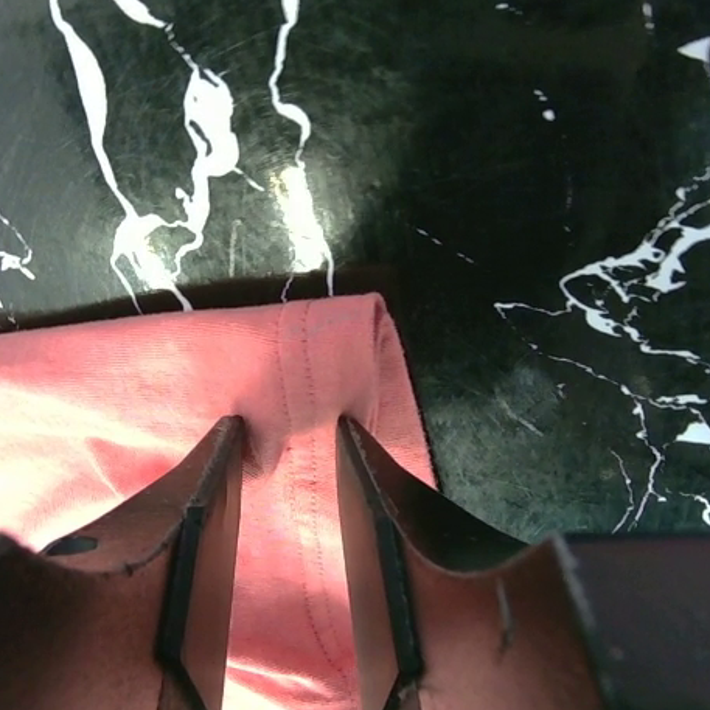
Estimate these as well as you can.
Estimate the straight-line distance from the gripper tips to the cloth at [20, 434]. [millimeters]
approximately 87 millimetres
